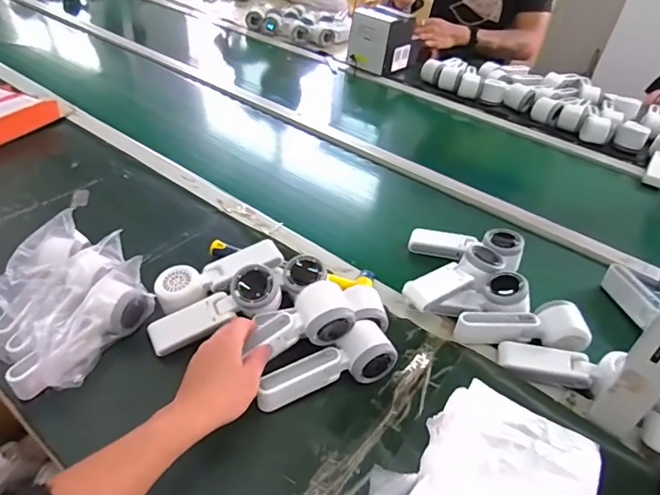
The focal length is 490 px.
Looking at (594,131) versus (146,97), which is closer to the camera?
(594,131)

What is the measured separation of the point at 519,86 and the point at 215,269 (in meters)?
0.958

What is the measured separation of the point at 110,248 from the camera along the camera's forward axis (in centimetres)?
63.8

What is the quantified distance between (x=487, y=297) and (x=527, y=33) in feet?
3.906

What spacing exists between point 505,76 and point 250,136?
1185 millimetres

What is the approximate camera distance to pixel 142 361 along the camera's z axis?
1.934 feet

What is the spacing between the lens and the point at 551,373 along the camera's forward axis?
589mm

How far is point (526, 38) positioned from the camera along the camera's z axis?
1.522 meters

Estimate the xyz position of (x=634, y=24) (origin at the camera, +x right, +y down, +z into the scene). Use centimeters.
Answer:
(128.0, -94.1, 209.7)

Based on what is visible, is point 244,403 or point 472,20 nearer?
point 244,403

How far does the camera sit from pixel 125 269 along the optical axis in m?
0.585

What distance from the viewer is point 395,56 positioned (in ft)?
4.460

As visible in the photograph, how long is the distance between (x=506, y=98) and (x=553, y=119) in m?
0.127

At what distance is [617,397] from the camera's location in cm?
52.1

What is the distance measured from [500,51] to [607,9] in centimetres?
133.0

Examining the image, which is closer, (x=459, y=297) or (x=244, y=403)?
(x=244, y=403)

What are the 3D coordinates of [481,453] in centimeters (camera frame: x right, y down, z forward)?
(14.4, 19.6, 47.1)

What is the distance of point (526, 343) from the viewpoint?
637 millimetres

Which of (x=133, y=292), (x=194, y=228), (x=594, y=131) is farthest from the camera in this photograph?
(x=594, y=131)

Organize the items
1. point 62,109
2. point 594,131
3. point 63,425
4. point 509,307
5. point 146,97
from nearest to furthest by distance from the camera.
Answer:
point 63,425 < point 509,307 < point 62,109 < point 594,131 < point 146,97

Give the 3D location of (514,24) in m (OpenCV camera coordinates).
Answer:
(0.572, -0.695, 1.537)

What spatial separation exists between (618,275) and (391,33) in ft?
2.800

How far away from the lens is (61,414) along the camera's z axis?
53.0cm
